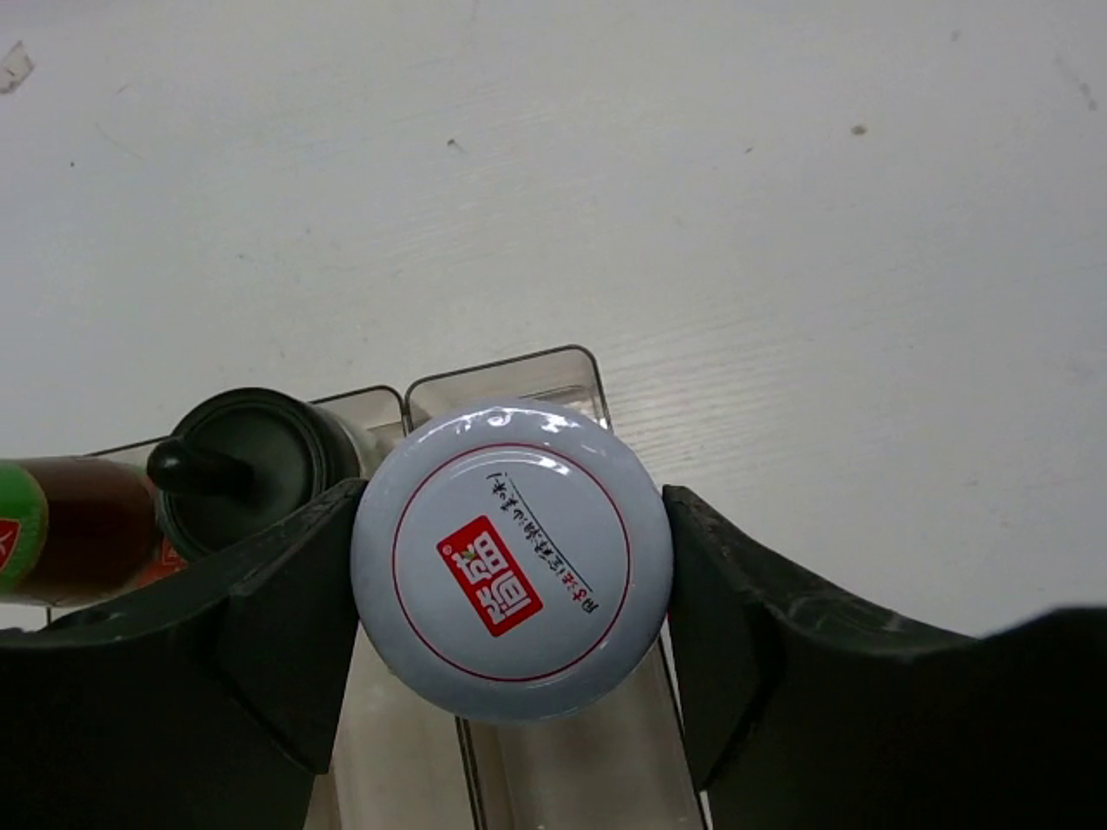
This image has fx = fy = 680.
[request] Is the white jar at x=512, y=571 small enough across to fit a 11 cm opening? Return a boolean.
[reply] True
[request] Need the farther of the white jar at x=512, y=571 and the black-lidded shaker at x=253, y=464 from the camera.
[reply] Comparing how far the white jar at x=512, y=571 and the black-lidded shaker at x=253, y=464 are from the camera, the farther is the black-lidded shaker.
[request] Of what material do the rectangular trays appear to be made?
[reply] The trays appear to be made of clear plastic.
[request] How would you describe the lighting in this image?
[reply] The lighting is somewhat dim and uneven, with soft reflections on the pale surface and bright glints on the round lid.
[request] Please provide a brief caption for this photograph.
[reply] A dark gripper is positioned around a round, white-lidded container above clear trays on a pale surface.
